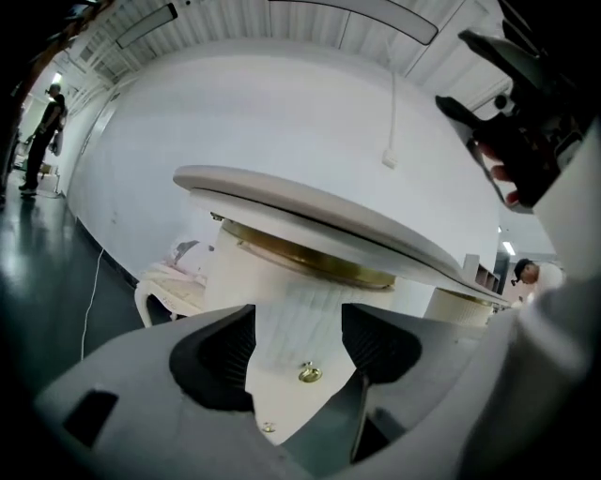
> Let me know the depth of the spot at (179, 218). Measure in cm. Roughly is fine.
63
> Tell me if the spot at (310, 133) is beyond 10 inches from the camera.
Yes
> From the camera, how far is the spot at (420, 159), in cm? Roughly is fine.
71
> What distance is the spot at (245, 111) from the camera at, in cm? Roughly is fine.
64
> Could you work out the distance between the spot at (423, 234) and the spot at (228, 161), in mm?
1197
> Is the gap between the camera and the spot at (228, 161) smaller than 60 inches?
Yes
